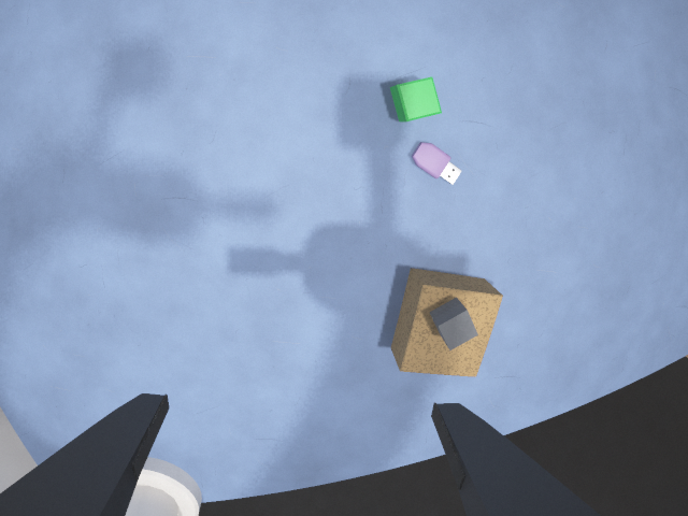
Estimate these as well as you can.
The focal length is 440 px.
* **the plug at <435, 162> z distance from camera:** 0.284 meters
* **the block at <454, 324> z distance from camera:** 0.267 meters
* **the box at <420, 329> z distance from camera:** 0.289 meters
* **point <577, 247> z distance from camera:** 0.324 meters
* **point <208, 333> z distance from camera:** 0.314 meters
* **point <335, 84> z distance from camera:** 0.271 meters
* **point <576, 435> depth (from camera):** 0.624 meters
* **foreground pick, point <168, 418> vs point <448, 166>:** point <448, 166>
